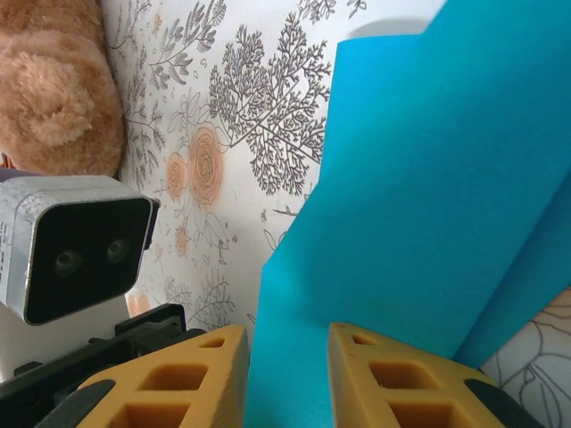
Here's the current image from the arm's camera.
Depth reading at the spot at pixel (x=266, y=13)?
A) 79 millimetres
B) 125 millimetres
B
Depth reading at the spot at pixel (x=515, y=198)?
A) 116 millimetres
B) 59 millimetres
B
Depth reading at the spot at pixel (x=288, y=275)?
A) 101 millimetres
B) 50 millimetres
A
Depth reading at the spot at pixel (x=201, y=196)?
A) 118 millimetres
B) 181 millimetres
B
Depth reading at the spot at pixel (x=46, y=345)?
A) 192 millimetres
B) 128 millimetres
B
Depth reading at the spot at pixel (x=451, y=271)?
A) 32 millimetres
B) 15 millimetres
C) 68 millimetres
C
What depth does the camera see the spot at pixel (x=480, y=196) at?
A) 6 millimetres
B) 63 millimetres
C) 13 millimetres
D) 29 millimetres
B
